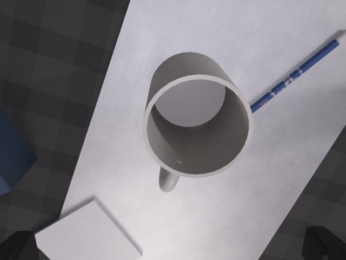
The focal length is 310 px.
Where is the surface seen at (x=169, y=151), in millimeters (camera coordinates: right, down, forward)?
(-2, 16, 248)

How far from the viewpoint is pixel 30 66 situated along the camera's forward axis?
0.292m

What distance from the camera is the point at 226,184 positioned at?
0.341m

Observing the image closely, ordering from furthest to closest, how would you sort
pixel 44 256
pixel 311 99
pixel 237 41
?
pixel 44 256 → pixel 311 99 → pixel 237 41

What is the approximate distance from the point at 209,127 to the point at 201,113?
0.064ft

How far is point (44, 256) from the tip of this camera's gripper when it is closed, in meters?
0.319

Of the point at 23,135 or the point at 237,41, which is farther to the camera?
the point at 23,135

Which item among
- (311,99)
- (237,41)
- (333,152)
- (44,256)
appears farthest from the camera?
(44,256)

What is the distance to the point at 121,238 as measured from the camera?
35.9 centimetres

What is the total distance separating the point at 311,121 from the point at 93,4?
0.234 m

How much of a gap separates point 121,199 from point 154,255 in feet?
0.286

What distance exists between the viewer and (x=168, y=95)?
29.8cm

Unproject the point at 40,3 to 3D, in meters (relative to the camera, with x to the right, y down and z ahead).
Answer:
(-0.115, -0.109, 0.272)

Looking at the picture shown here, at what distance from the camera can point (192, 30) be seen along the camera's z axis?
28.0 cm

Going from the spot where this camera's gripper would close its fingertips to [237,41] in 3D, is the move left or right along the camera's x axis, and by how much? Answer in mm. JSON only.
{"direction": "right", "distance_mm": 59}

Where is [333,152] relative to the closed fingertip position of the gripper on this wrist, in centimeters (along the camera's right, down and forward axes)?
(17.0, -1.9, 21.1)

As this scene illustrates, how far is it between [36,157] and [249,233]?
252mm

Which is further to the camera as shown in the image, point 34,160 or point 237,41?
point 34,160

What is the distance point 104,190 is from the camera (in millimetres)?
341

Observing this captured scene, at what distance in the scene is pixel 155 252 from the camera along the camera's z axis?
375mm

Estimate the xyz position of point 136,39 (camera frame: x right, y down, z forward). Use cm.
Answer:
(-3.2, -8.1, 28.2)

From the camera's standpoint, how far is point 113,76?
0.967 ft

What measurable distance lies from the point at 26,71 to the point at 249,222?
0.927 feet

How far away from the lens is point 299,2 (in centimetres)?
27.3

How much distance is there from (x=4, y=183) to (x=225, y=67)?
0.725ft

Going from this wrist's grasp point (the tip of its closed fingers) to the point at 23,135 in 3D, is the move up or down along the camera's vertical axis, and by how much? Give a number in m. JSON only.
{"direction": "up", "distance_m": 0.038}
